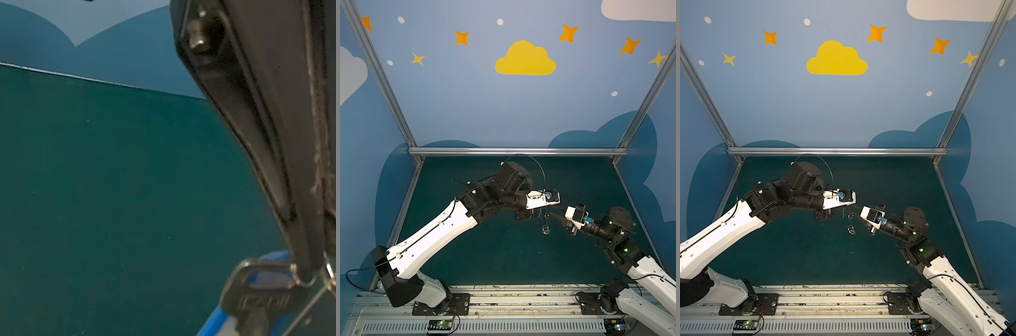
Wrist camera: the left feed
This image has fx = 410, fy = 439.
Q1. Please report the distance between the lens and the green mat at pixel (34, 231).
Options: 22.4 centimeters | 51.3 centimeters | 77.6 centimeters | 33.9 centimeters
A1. 51.3 centimeters

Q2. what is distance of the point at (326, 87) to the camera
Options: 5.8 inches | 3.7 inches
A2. 3.7 inches

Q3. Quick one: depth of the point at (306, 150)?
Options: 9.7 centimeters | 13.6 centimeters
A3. 9.7 centimeters

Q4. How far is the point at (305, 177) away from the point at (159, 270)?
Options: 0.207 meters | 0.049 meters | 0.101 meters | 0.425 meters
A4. 0.425 meters

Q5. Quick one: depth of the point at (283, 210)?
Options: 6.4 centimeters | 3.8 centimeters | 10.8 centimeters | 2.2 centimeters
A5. 10.8 centimeters

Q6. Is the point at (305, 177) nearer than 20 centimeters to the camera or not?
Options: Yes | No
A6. Yes

